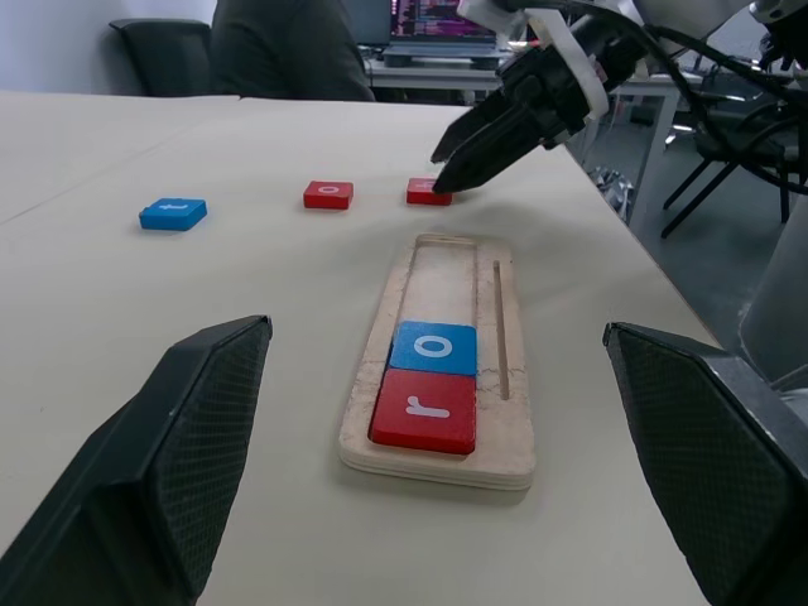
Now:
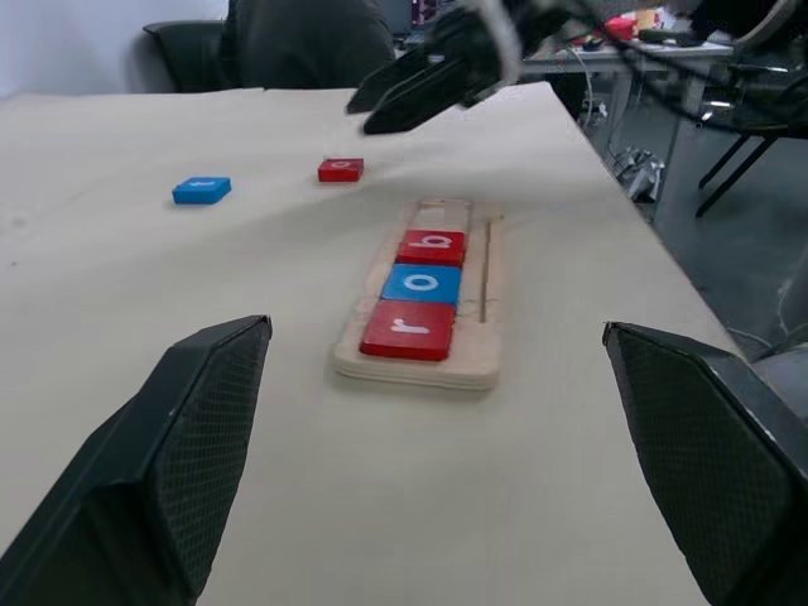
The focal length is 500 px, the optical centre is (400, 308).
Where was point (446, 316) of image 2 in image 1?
[467, 393]
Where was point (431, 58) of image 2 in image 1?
moved
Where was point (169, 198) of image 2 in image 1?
[136, 222]
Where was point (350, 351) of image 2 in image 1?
[357, 438]
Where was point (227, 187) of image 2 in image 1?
[202, 211]
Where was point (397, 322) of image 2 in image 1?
[410, 401]
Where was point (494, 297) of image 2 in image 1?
[516, 366]
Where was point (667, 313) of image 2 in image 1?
hidden
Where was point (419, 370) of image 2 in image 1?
[442, 465]
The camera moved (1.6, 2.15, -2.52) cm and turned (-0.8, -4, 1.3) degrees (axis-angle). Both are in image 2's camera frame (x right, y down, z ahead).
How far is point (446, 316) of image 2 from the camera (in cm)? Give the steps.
Match in image 1: (467, 393)
Lens distortion: small
With the camera's turn undone = (467, 393) rotated by (0.8, 4, -1.3) degrees = (505, 385)
Disparity in y = 385 − 316 = 69 px
Pixels from centre = 385 − 308 = 77 px
Depth = (focal length × move down − pixels from centre × move ahead) ÷ disparity = (500 × 2.15 − 77 × (-2.52)) ÷ 69 = (1075 − (-194.04)) ÷ 69 = 1269.04 ÷ 69 = 18.4 cm
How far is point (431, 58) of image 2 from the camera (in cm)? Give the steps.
Match in image 1: it moved, so can't triangulate
Depth by eye ≈ 28.6 cm
